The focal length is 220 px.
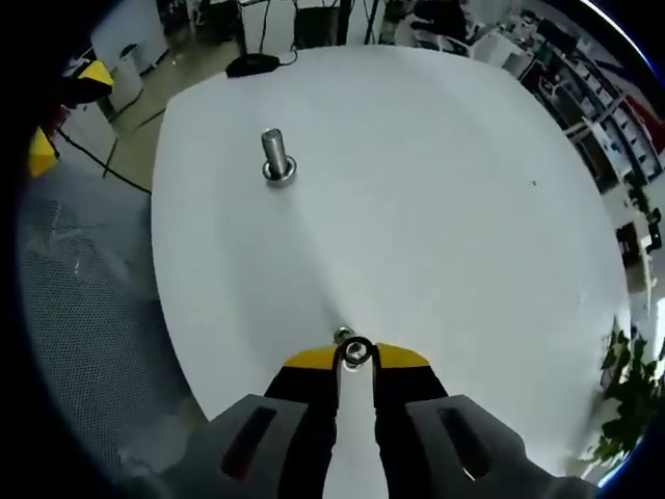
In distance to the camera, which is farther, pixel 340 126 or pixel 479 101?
pixel 479 101

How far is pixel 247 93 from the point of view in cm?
27.2

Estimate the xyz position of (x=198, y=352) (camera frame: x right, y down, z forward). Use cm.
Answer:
(-14.9, 10.4, 16.4)

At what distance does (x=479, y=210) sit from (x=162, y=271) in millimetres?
391

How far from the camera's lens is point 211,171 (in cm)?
22.1

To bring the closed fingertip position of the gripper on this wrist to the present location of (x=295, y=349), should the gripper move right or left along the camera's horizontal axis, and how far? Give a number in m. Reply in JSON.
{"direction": "left", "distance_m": 0.059}

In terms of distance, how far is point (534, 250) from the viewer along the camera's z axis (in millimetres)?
242

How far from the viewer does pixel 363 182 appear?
235mm

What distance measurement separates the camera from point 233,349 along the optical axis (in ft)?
0.559

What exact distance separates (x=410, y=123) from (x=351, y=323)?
282mm

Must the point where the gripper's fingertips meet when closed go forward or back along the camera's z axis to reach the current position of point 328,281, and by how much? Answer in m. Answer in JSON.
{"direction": "forward", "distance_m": 0.072}

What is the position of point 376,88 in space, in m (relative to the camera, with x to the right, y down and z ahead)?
(0.048, -0.270, 0.298)

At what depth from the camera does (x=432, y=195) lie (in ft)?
0.790

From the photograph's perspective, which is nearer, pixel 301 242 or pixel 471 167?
pixel 301 242

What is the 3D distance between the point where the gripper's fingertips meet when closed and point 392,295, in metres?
0.081

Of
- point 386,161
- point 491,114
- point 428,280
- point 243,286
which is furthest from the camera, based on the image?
point 491,114

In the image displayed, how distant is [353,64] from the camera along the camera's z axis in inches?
12.65

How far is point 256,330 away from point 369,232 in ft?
0.475

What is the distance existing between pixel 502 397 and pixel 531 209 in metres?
0.288

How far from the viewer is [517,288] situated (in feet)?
0.723

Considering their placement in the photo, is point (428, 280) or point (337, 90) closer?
point (428, 280)

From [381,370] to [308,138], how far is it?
0.259 m

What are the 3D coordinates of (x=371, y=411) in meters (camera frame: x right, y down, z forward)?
(0.022, 0.155, 0.167)

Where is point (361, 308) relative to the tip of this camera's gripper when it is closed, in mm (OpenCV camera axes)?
(0, -1, 68)

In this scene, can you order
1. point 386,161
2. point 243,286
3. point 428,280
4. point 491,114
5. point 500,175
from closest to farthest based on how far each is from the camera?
point 243,286 → point 428,280 → point 386,161 → point 500,175 → point 491,114

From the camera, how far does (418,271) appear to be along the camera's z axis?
212 millimetres

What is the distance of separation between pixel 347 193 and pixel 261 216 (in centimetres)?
9.3
